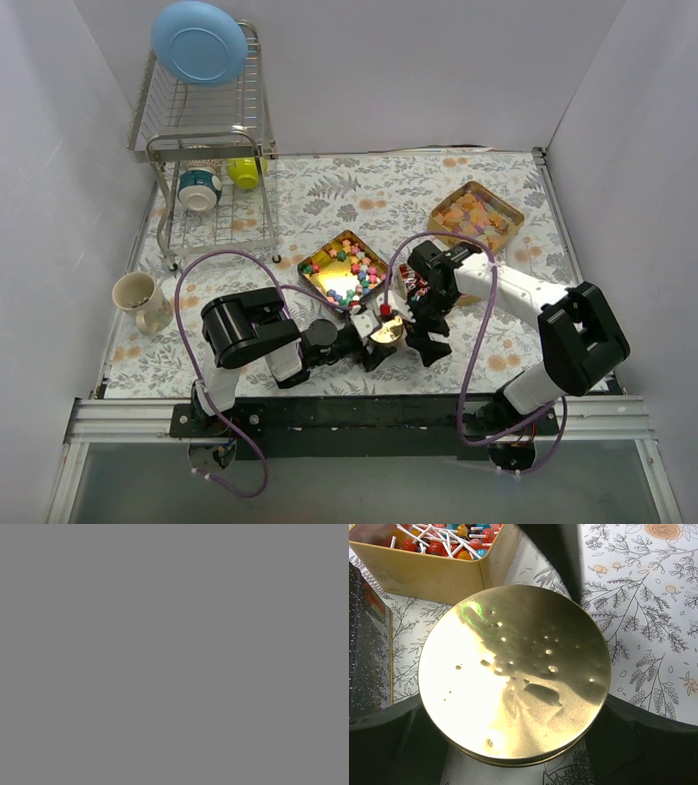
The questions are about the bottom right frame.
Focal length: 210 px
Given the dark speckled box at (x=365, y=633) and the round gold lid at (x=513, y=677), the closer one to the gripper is the round gold lid.
